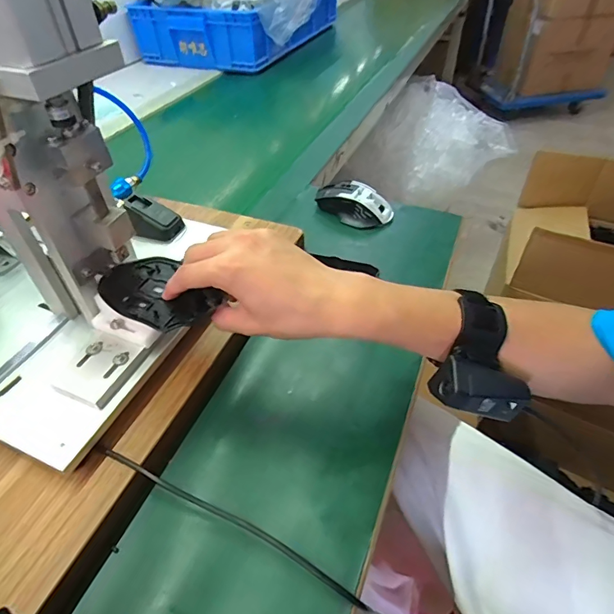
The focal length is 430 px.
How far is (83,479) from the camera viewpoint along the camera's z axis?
33.8cm

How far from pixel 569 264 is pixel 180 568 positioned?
3.047 feet

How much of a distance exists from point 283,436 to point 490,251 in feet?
5.97

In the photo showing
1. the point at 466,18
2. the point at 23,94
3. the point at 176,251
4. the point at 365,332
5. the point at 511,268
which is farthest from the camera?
the point at 466,18

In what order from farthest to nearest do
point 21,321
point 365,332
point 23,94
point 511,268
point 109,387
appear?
point 511,268 > point 21,321 > point 109,387 > point 365,332 > point 23,94

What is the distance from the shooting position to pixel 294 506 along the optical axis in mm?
347

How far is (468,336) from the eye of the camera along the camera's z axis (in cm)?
33.0

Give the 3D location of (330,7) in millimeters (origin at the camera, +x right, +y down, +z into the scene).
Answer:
(80, -1013, 1391)

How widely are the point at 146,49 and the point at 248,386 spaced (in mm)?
1141

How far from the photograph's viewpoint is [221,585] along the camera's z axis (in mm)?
311

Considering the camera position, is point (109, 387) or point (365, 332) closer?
point (365, 332)

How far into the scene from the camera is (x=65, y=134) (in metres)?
0.29

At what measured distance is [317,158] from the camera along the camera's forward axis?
4.443ft

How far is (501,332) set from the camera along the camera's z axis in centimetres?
32.8

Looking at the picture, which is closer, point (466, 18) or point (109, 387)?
point (109, 387)

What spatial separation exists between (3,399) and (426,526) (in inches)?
17.87

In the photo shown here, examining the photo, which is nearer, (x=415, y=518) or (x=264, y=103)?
(x=415, y=518)

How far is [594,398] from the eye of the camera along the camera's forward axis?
14.14 inches

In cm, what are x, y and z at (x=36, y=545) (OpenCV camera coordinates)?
(-18.7, 16.4, 30.7)

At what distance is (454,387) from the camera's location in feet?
0.98

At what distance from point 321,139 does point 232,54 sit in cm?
36.0

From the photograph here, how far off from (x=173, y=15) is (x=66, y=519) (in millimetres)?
1162

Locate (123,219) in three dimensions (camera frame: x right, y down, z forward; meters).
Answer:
(-0.149, -0.072, 0.345)
